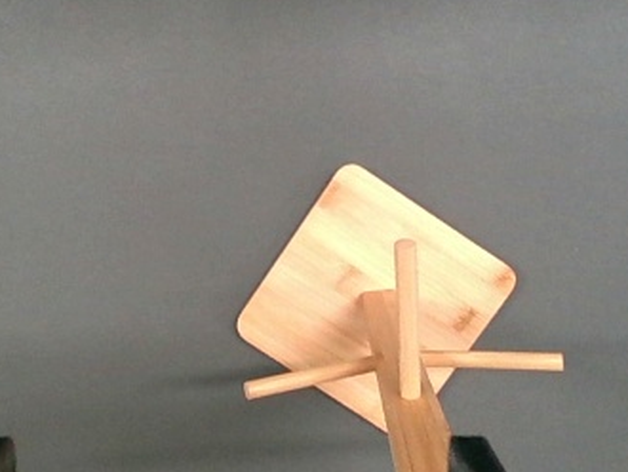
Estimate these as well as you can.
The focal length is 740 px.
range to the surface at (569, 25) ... 21.9 inches.
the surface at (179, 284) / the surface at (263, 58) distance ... 7.5 inches.
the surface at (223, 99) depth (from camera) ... 22.2 inches.
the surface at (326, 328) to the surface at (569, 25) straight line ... 11.6 inches.
